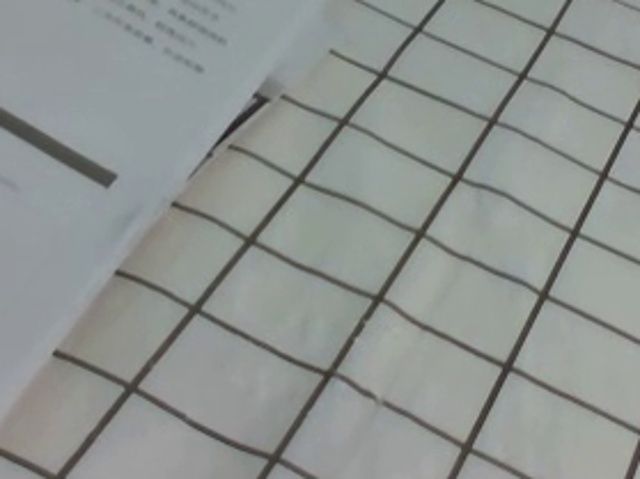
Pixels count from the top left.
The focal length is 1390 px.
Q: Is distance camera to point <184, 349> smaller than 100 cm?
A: yes
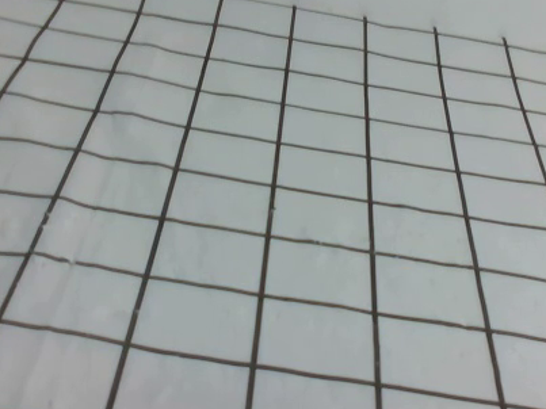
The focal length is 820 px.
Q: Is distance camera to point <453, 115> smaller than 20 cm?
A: no
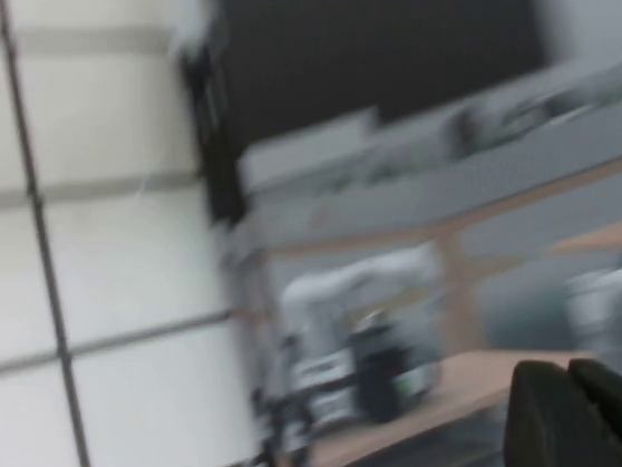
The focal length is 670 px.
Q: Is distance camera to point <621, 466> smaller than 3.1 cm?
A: no
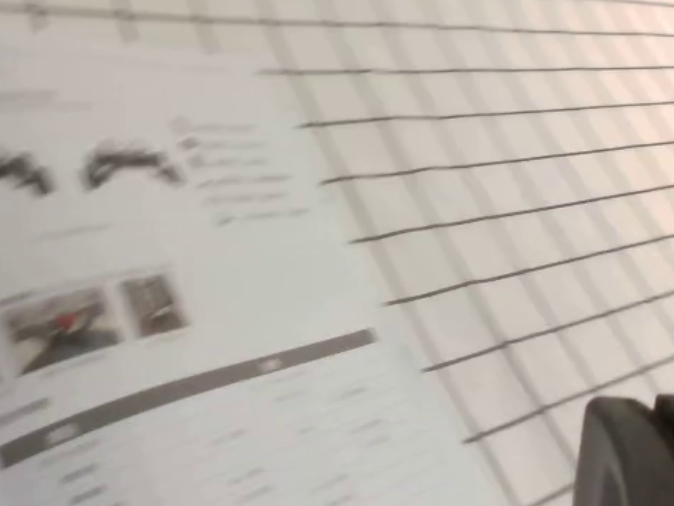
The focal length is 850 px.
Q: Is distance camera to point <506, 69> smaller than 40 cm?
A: no
